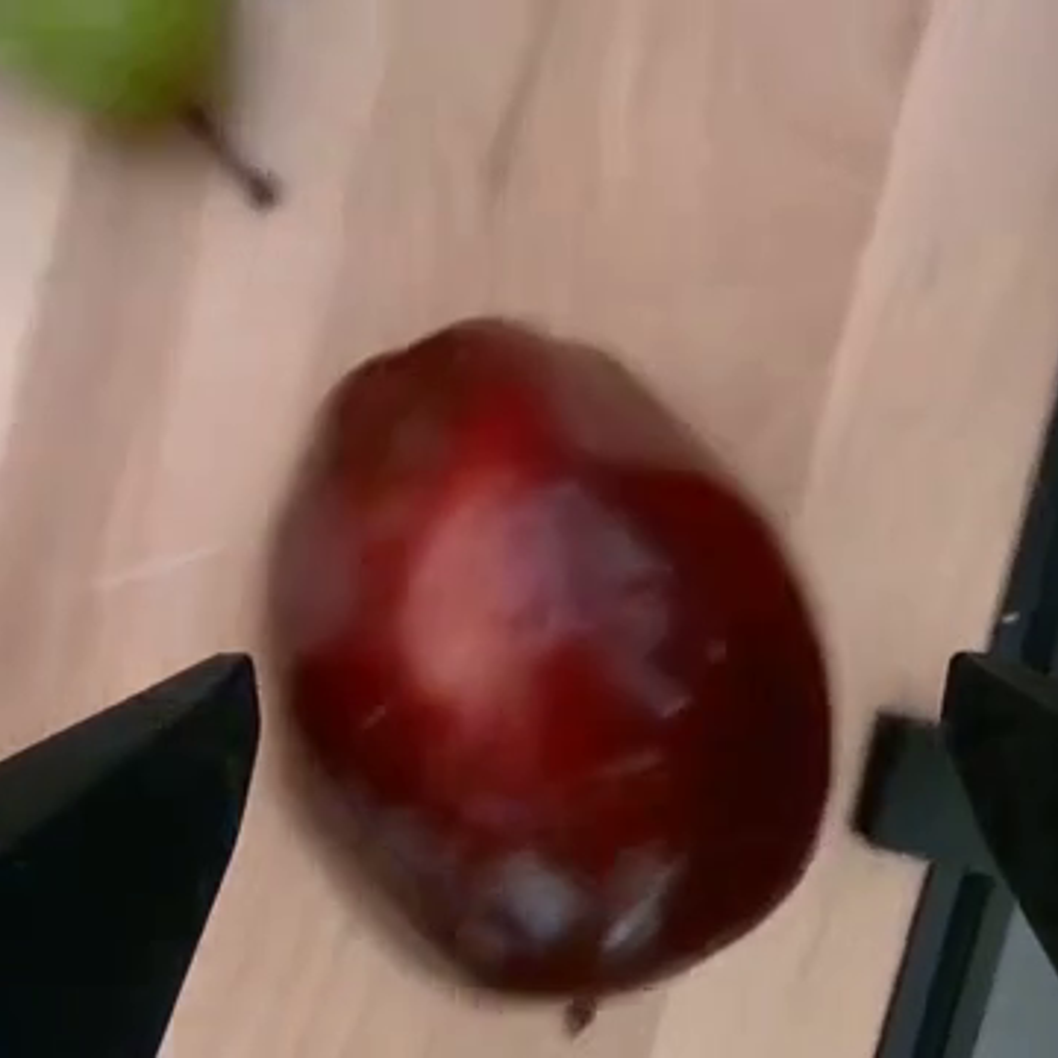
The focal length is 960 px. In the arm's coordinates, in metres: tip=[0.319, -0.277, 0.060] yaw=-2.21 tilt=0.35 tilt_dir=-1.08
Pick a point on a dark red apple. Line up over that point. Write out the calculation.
Dark red apple: at (545, 636)
Spot straight below the gripper: (598, 703)
Offset right in the image ~ -0.007 m
Offset up in the image ~ 0.009 m
Image right, in the arm's axes = (cos(yaw), sin(yaw)) = (cos(-2.21), sin(-2.21)) = (-0.597, -0.803)
Image up, in the arm's axes = (-sin(yaw), cos(yaw)) = (0.803, -0.597)
Move = offset right * image right + offset up * image up = -0.007 * (-0.597, -0.803) + 0.009 * (0.803, -0.597) = (0.011, 0.000) m
New position = tip + move = (0.319, -0.277) + (0.011, 0.000) = (0.330, -0.277) m
Distance to move = sqrt(0.011**2 + 0.000**2) = 0.011 m
Lined up to begin with (within 0.02 m)? 0.011 < 0.02, so yes
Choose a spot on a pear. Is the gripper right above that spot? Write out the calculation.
Pear: at (127, 57)
Spot straight below the gripper: (598, 703)
Offset right in the image ~ -0.060 m
Offset up in the image ~ 0.090 m
Image right, in the arm's axes = (cos(yaw), sin(yaw)) = (cos(-2.21), sin(-2.21)) = (-0.597, -0.803)
Image up, in the arm's axes = (-sin(yaw), cos(yaw)) = (0.803, -0.597)
Move = offset right * image right + offset up * image up = -0.060 * (-0.597, -0.803) + 0.090 * (0.803, -0.597) = (0.108, -0.006) m
New position = tip + move = (0.319, -0.277) + (0.108, -0.006) = (0.427, -0.283) m
Distance to move = sqrt(0.108**2 + (-0.006)**2) = 0.108 m
Lined up (within 0.02 m)? 0.108 >= 0.02, so no
